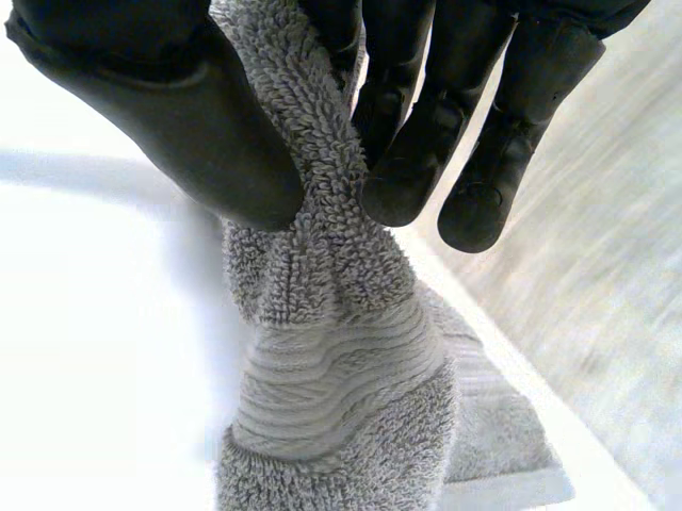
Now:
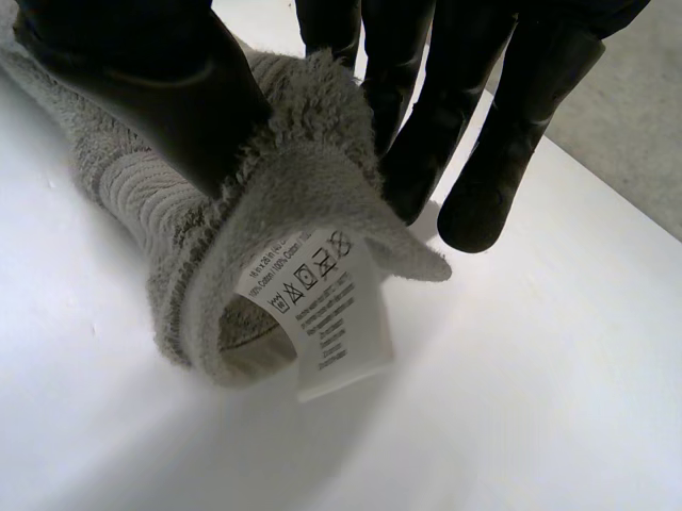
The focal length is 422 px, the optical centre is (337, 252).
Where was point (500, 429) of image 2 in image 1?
out of view
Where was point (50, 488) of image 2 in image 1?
out of view
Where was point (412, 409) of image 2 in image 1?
out of view
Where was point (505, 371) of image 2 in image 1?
out of view
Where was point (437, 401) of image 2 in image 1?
out of view
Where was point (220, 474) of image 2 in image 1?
out of view
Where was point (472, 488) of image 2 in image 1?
out of view
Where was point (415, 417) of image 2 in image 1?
out of view
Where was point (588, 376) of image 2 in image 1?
out of view
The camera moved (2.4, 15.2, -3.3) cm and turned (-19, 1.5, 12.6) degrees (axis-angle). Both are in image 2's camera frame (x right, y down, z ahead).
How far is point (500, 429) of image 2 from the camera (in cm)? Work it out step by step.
In image 1: out of view, so can't triangulate
Depth by eye: about 31.3 cm
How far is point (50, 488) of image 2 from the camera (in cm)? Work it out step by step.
In image 1: out of view, so can't triangulate
Depth by eye: about 21.2 cm
